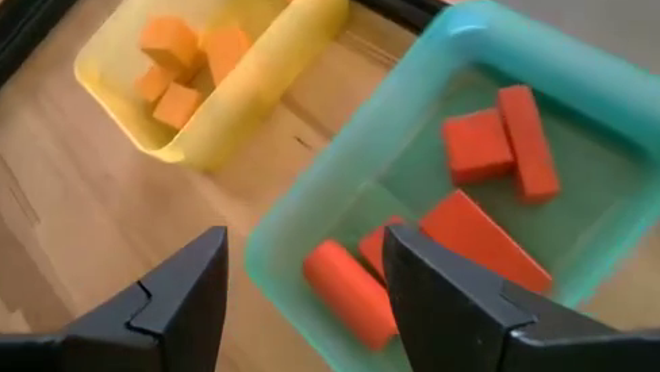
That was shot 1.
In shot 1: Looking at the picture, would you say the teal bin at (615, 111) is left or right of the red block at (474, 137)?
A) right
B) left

A

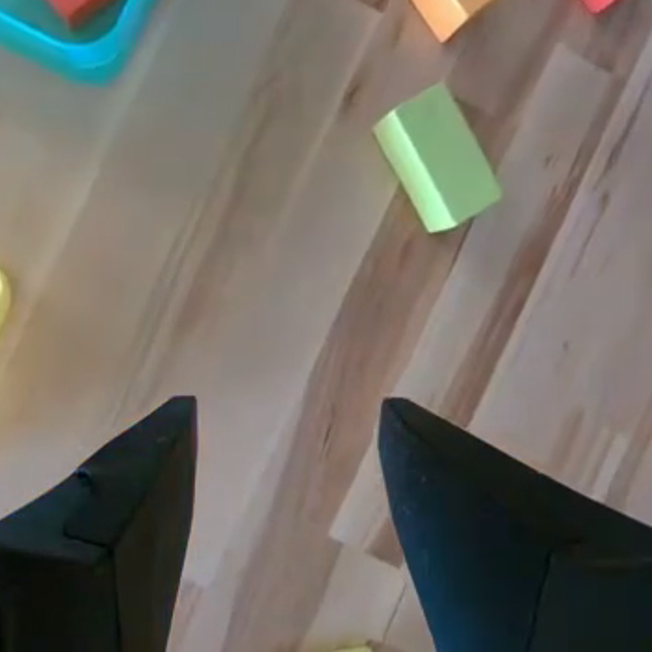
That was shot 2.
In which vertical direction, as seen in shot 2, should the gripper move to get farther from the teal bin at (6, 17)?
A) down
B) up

A

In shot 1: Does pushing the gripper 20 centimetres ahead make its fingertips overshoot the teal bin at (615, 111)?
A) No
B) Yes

B

